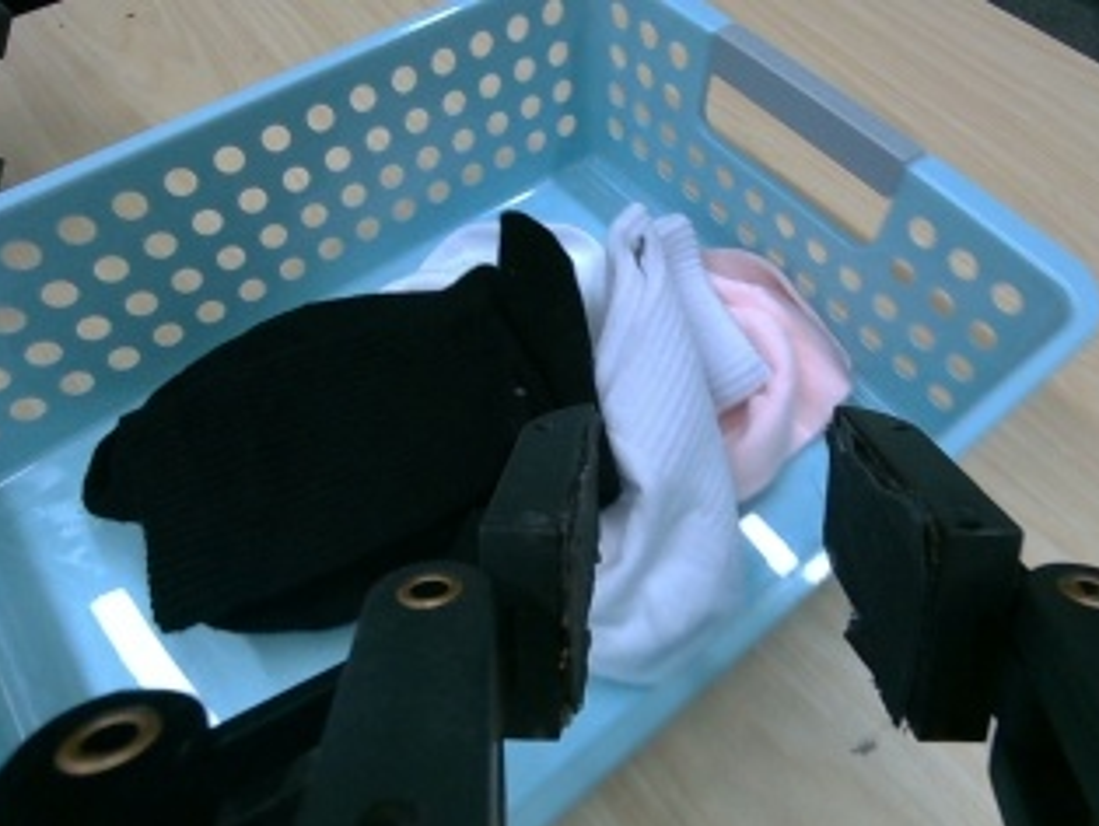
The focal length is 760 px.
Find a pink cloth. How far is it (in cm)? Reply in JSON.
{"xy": [768, 428], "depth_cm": 23.5}
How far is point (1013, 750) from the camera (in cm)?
6.9
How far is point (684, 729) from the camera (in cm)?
21.2
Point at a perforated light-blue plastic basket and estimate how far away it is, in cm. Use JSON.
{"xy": [519, 103], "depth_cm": 28.2}
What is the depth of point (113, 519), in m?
0.24
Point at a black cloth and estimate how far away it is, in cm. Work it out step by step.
Location: (306, 463)
Edge pixels: (147, 555), (586, 322)
Apparent size = sqrt((586 - 147)^2 + (555 - 322)^2) = 497 px
Physical size: about 13.9 cm
Depth = focal length * physical size / apparent size = 760 * 13.9 / 497 = 21.3 cm
